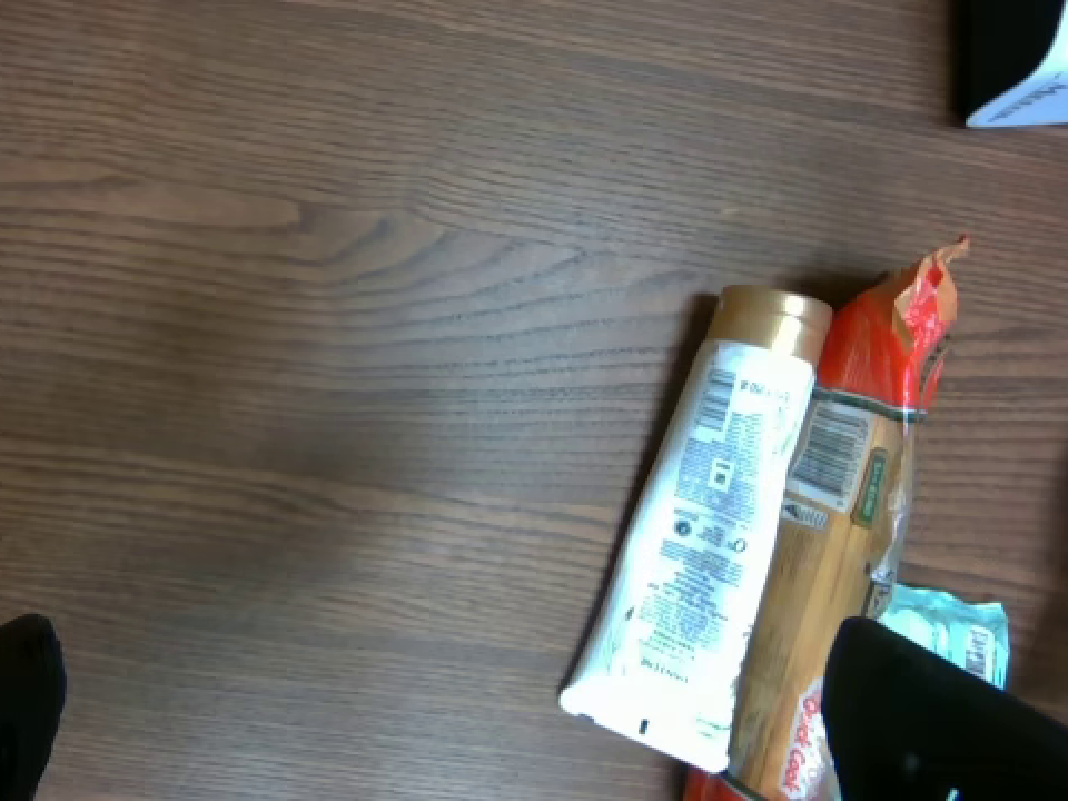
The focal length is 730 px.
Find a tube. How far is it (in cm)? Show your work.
Position in the image: (648, 688)
Edge pixels: (638, 743), (815, 300)
Size in the image = sqrt((815 - 638)^2 + (743 - 300)^2) = 477 px
Real size ≈ 21.5 cm
Depth = focal length * real size / size in the image = 730 * 21.5 / 477 = 32.9 cm
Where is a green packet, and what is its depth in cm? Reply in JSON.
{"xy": [960, 630], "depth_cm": 34.4}
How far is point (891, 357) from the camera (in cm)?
29.4
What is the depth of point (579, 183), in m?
0.337
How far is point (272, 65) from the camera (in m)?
0.322
